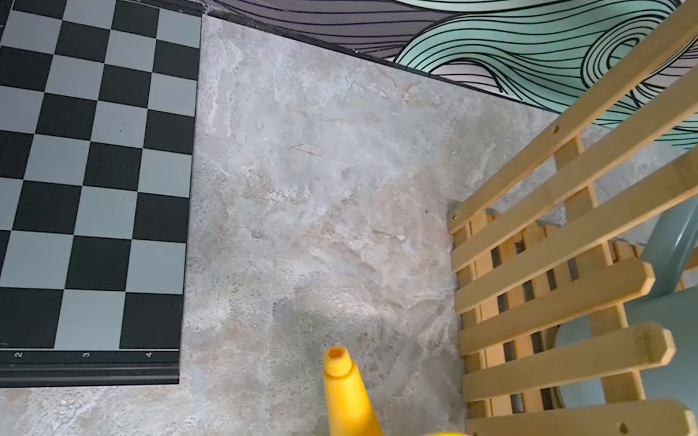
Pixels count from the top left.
camera range to pixel (106, 23) ... 13.3 in
pixel (232, 237) range from camera ... 13.1 in
distance camera to pixel (76, 305) ... 9.3 in
pixel (155, 188) depth (from camera) ... 11.4 in
pixel (461, 33) z-depth ... 20.1 in
